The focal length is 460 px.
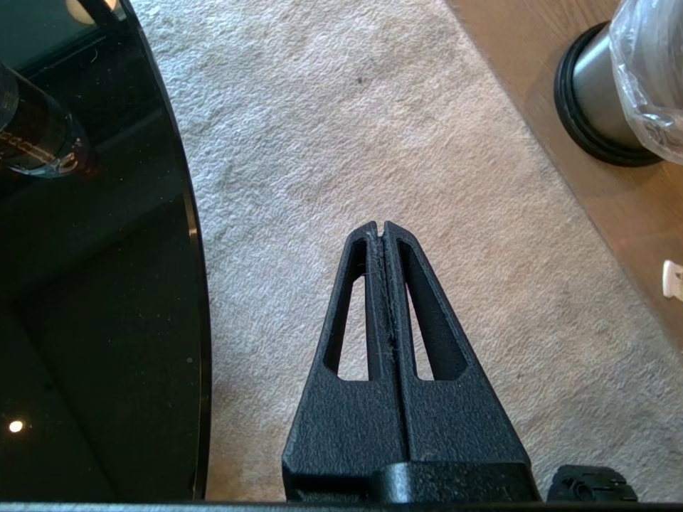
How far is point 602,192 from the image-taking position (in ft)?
2.284

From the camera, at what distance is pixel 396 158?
690mm

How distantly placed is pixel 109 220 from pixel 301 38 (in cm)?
61.1

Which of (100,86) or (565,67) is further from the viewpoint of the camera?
(565,67)

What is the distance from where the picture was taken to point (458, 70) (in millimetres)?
712

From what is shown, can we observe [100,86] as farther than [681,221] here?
No

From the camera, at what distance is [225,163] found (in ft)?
2.241

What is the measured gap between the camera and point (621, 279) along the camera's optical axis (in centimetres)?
67.7

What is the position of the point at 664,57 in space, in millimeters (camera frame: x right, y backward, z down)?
(343, -491, -211)

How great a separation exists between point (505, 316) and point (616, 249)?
19.9 centimetres

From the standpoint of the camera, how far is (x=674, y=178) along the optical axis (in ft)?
2.305

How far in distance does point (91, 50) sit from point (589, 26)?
78.2cm

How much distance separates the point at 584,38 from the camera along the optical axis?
2.291 feet

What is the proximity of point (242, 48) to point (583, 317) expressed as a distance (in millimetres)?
645

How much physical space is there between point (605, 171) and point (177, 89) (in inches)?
25.86

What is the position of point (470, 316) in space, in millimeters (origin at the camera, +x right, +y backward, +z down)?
(184, -661, 88)

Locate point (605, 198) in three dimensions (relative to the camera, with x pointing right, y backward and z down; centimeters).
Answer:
(39.6, -69.5, -8.6)

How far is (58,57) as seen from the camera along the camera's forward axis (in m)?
0.205

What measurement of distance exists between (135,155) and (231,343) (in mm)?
480

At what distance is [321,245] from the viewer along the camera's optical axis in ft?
2.199
